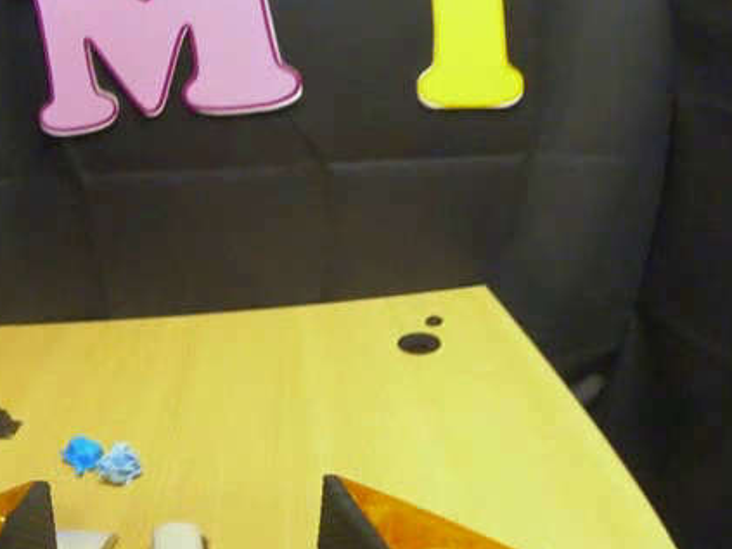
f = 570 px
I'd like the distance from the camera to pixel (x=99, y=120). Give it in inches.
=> Close to 23.9 in.
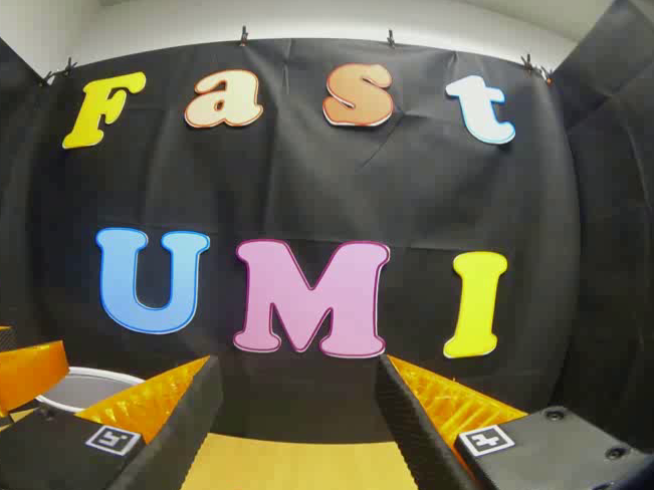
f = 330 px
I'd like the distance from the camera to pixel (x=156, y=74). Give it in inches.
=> Close to 30.1 in.
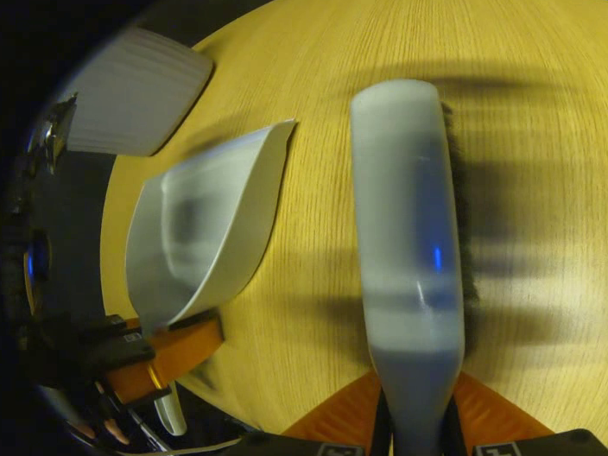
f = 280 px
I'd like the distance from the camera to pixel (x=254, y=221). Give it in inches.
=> Close to 6.4 in.
